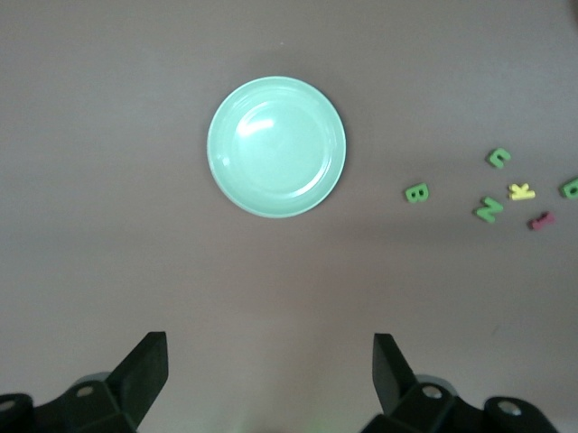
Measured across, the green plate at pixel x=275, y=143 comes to 199 millimetres.
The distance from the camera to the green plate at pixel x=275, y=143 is 520 millimetres.
